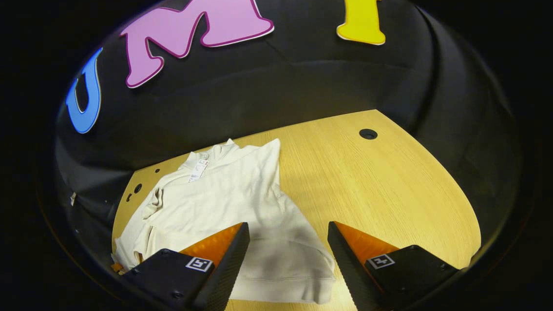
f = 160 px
[INFO] point-to-point distance the wooden table seen at (387, 188)–the cream garment seen at (226, 208): 0.330 metres.
[INFO] deeper of the wooden table seen at (387, 188) and the surface at (335, 126): The surface at (335, 126).
[INFO] range to the surface at (283, 246): 0.214 metres.
[INFO] the cream garment seen at (226, 208) distance from viewpoint: 0.286 metres.
